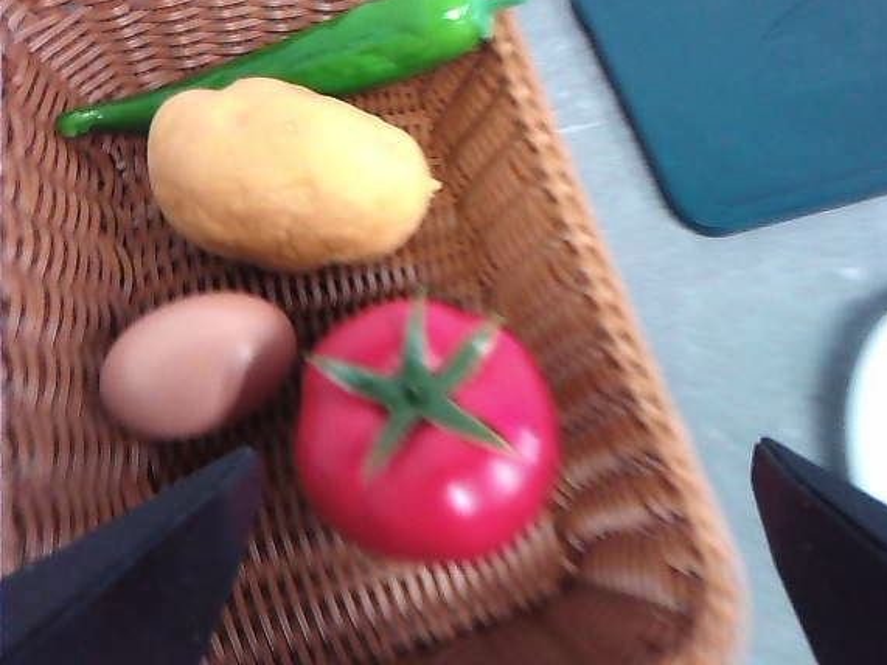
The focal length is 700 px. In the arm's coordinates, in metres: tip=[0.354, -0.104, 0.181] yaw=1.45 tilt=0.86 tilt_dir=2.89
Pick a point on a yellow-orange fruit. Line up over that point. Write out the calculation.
Yellow-orange fruit: pixel (283, 173)
Going straight down, the gripper lands at: (472, 538)
Gap right in the picture ≈ -0.064 m
Gap up in the picture ≈ 0.112 m
Picture right, in the arm's axes = (cos(yaw), sin(yaw)) = (cos(1.45), sin(1.45)) = (0.121, 0.993)
Picture up, in the arm's axes = (-sin(yaw), cos(yaw)) = (-0.993, 0.121)
Move = gap right × picture right + gap up × picture up = -0.064 × (0.121, 0.993) + 0.112 × (-0.993, 0.121) = (-0.119, -0.050) m
Target = tip + move = (0.354, -0.104) + (-0.119, -0.050) = (0.235, -0.154) m
Distance to move = √((-0.119)² + (-0.050)²) = 0.129 m
Lined up before moving (within 0.02 m)? 0.129 ≥ 0.02, so no
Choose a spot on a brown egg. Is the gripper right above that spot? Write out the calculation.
Brown egg: pixel (194, 362)
Going straight down, the gripper lands at: (472, 538)
Gap right in the picture ≈ -0.086 m
Gap up in the picture ≈ 0.054 m
Picture right, in the arm's axes = (cos(yaw), sin(yaw)) = (cos(1.45), sin(1.45)) = (0.121, 0.993)
Picture up, in the arm's axes = (-sin(yaw), cos(yaw)) = (-0.993, 0.121)
Move = gap right × picture right + gap up × picture up = -0.086 × (0.121, 0.993) + 0.054 × (-0.993, 0.121) = (-0.064, -0.079) m
Target = tip + move = (0.354, -0.104) + (-0.064, -0.079) = (0.290, -0.183) m
Distance to move = √((-0.064)² + (-0.079)²) = 0.102 m
Lined up (within 0.02 m)? 0.102 ≥ 0.02, so no
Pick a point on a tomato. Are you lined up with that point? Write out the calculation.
Tomato: pixel (427, 429)
Going straight down, the gripper lands at: (472, 538)
Gap right in the picture ≈ -0.013 m
Gap up in the picture ≈ 0.027 m
Picture right, in the arm's axes = (cos(yaw), sin(yaw)) = (cos(1.45), sin(1.45)) = (0.121, 0.993)
Picture up, in the arm's axes = (-sin(yaw), cos(yaw)) = (-0.993, 0.121)
Move = gap right × picture right + gap up × picture up = -0.013 × (0.121, 0.993) + 0.027 × (-0.993, 0.121) = (-0.028, -0.010) m
Target = tip + move = (0.354, -0.104) + (-0.028, -0.010) = (0.326, -0.114) m
Distance to move = √((-0.028)² + (-0.010)²) = 0.030 m
Lined up (within 0.02 m)? 0.030 ≥ 0.02, so no
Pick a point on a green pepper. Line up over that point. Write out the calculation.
Green pepper: pixel (313, 58)
Going straight down, the gripper lands at: (472, 538)
Gap right in the picture ≈ -0.064 m
Gap up in the picture ≈ 0.182 m
Picture right, in the arm's axes = (cos(yaw), sin(yaw)) = (cos(1.45), sin(1.45)) = (0.121, 0.993)
Picture up, in the arm's axes = (-sin(yaw), cos(yaw)) = (-0.993, 0.121)
Move = gap right × picture right + gap up × picture up = -0.064 × (0.121, 0.993) + 0.182 × (-0.993, 0.121) = (-0.188, -0.042) m
Target = tip + move = (0.354, -0.104) + (-0.188, -0.042) = (0.166, -0.146) m
Distance to move = √((-0.188)² + (-0.042)²) = 0.193 m
Lined up before moving (within 0.02 m)? 0.193 ≥ 0.02, so no
